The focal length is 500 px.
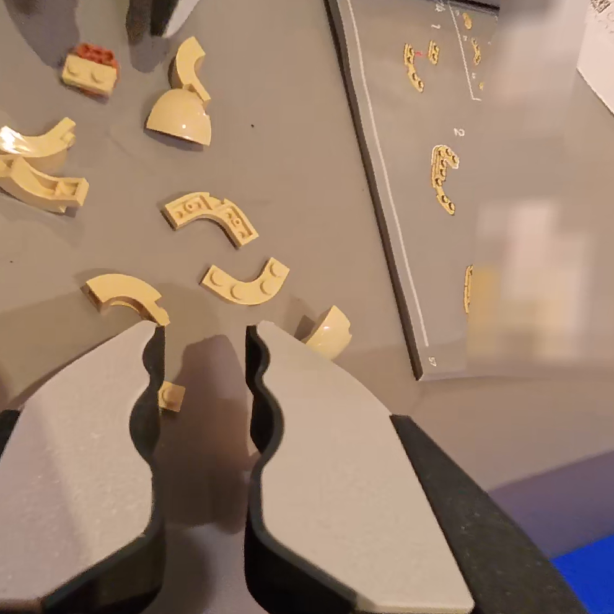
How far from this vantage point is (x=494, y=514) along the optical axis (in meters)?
0.080

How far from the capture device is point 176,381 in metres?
0.146

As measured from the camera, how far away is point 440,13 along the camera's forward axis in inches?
10.79

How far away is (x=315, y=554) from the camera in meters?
0.067

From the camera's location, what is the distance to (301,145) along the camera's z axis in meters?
0.207

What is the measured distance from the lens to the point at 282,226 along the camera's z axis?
18.9 centimetres

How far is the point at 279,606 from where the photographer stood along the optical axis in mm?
70

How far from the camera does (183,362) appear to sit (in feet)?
0.491
